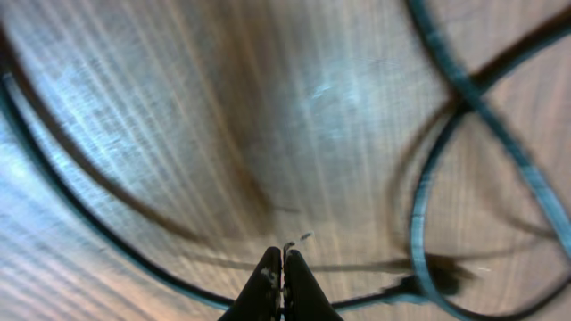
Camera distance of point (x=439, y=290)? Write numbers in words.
Six inches.
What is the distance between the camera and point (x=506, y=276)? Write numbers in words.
Six inches.
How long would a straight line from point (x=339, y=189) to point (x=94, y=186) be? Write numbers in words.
Three inches.
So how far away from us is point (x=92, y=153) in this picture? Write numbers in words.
Three inches.
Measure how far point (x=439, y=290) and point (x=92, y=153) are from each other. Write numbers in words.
Six inches.
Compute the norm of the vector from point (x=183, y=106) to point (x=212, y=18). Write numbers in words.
One inch.
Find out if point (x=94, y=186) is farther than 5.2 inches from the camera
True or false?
False.
